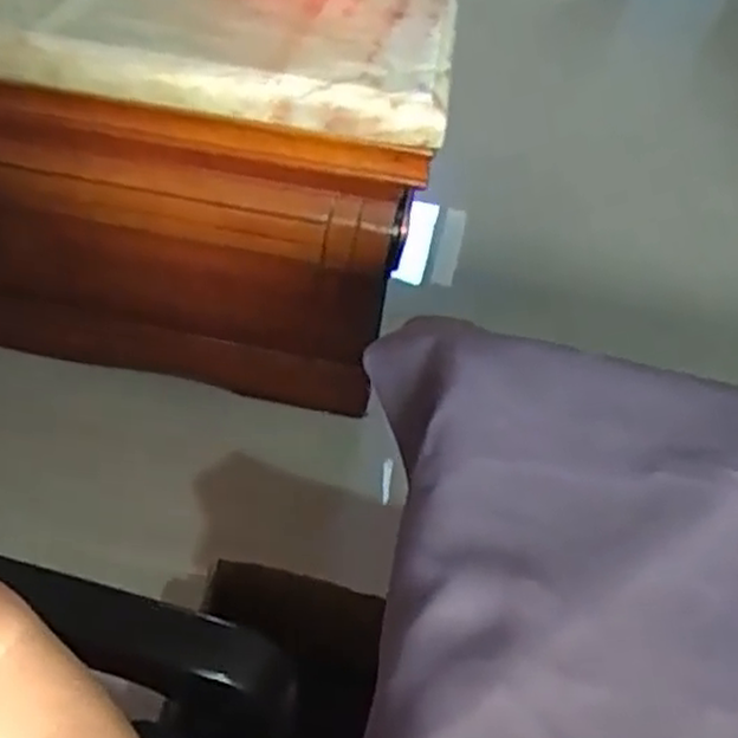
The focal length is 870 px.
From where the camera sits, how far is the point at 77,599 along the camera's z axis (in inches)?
16.24

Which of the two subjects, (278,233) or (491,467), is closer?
(491,467)

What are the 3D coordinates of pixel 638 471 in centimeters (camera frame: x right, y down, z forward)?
(14.3, 5.4, 49.8)

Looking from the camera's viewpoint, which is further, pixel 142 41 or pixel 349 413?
pixel 349 413

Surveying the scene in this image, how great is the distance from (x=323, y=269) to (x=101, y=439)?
0.470 m

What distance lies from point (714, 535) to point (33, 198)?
0.832 metres

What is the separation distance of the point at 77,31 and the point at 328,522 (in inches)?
26.93

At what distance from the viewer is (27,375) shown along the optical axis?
123.1cm

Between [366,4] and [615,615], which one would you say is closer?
[615,615]

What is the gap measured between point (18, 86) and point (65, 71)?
5.4 cm

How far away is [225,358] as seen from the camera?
118.5cm

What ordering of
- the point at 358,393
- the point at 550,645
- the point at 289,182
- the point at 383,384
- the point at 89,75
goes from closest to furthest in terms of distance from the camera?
the point at 550,645, the point at 383,384, the point at 89,75, the point at 289,182, the point at 358,393

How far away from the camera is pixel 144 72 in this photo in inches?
33.61

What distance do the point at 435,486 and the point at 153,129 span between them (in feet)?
1.933

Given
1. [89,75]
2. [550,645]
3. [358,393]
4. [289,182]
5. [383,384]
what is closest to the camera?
[550,645]

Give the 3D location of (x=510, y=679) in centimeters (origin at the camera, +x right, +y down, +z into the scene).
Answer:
(5.9, 13.3, 39.9)

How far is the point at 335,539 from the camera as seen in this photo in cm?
118.6

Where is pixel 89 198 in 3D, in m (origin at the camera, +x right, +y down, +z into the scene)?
(-0.328, -0.201, 0.981)

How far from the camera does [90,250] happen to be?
1.054 m

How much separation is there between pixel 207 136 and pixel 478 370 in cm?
49.1

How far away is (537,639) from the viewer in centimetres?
41.3

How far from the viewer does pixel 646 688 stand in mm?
408

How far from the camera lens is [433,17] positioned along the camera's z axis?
1.015m
